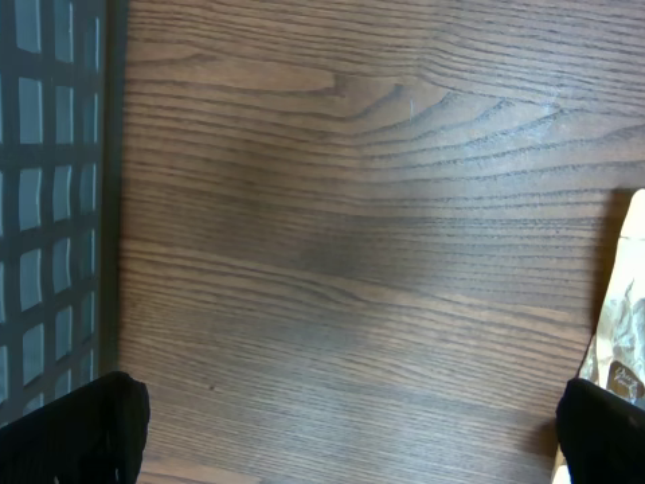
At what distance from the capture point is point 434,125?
0.26m

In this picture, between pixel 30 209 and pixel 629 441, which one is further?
pixel 30 209

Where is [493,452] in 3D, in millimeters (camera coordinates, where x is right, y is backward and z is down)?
(118, -292, 145)

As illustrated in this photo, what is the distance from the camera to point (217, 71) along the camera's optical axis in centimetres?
26.9

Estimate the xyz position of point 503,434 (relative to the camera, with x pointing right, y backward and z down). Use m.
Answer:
(0.123, -0.288, 0.131)

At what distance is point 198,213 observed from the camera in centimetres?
28.8

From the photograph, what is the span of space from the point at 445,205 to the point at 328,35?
0.12m

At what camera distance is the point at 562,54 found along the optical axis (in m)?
0.24

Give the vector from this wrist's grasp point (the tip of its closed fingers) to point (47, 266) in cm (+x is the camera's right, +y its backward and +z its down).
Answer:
(-13.4, -11.7, -2.2)

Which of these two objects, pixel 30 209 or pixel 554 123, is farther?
pixel 554 123

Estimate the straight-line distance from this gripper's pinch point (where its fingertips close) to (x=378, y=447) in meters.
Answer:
0.24

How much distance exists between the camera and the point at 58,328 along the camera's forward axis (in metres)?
0.23

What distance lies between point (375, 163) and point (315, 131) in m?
0.04

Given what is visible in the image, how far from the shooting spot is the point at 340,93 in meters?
0.26

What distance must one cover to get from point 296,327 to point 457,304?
10.7 centimetres

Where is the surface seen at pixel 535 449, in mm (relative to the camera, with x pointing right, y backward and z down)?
(145, -287, 142)

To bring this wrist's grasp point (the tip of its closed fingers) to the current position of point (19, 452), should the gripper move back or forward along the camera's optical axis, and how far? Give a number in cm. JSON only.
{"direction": "back", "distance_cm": 2.9}

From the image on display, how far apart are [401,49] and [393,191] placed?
0.08 m

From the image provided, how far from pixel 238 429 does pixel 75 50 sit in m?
0.26

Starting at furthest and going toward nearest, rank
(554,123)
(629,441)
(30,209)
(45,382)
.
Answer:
(554,123) → (45,382) → (30,209) → (629,441)

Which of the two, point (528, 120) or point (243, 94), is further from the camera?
point (243, 94)

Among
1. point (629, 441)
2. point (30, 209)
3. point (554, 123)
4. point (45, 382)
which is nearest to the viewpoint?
point (629, 441)

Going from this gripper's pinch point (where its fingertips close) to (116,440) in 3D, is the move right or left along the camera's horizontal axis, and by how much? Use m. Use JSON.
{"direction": "left", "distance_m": 0.046}

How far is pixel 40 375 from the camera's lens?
216 mm

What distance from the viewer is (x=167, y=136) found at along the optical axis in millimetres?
281

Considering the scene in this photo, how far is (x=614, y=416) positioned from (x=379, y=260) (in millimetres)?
205

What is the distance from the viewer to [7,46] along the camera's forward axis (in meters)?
0.17
